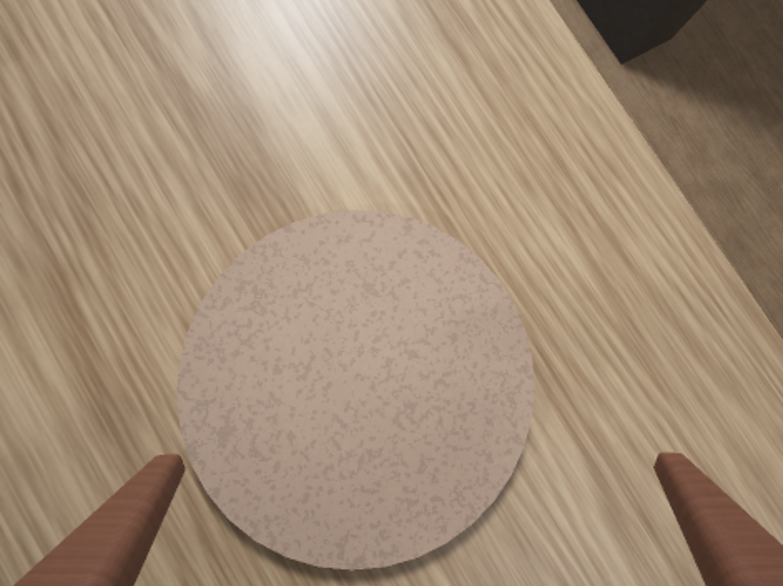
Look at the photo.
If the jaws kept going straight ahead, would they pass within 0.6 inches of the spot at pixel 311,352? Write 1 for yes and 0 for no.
0

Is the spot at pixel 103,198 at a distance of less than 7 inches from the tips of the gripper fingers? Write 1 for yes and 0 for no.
1

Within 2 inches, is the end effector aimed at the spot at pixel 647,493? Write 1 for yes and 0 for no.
0

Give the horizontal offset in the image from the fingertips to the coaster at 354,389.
0.7 inches to the left

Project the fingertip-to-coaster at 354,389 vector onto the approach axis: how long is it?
1.5 inches

